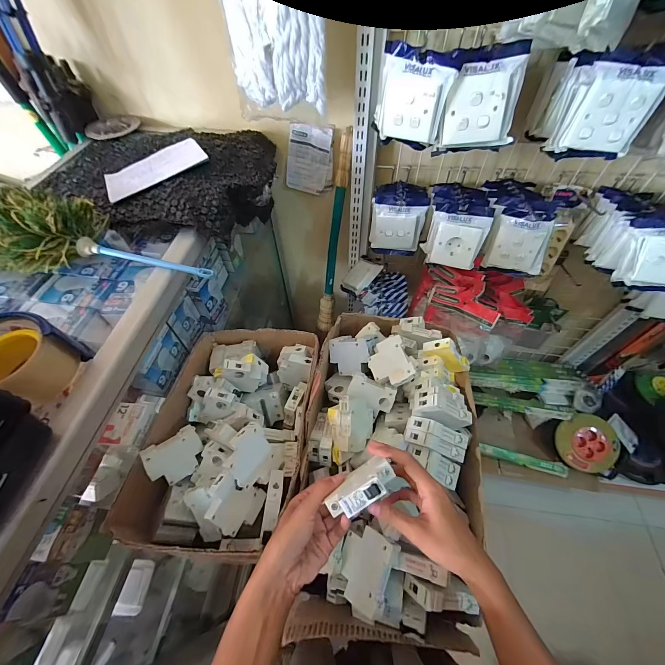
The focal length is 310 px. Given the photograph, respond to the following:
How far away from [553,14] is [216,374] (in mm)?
687

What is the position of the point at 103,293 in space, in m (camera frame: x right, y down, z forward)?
(-0.394, -0.067, 0.526)

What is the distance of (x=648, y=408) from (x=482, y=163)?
1.29m

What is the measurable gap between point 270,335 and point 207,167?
0.33 meters

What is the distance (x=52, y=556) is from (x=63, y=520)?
37 millimetres

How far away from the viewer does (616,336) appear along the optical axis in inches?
44.64

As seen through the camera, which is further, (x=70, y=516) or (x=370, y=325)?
(x=370, y=325)

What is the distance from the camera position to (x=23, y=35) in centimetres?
58.7

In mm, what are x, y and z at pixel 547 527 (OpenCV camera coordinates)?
(987, 896, 1406)

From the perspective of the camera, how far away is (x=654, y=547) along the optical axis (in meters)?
1.22

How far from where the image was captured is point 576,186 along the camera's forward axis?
29.38 inches

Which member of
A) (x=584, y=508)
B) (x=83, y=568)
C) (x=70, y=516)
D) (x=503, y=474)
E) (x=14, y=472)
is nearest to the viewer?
(x=14, y=472)

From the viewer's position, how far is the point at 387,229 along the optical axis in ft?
2.31

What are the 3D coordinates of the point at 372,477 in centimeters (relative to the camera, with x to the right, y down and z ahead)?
(3.9, 14.1, 29.9)

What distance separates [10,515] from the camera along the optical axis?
0.27 metres

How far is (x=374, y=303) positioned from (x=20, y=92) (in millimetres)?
951

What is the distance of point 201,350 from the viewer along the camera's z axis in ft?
1.84

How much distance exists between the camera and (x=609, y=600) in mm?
1238

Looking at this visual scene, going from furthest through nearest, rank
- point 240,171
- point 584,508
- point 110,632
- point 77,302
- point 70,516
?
point 584,508 > point 110,632 > point 240,171 > point 77,302 > point 70,516

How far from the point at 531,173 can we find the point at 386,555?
0.86 meters

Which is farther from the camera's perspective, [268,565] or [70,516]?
[70,516]

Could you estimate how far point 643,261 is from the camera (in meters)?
0.61

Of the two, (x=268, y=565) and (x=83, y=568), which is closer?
(x=268, y=565)
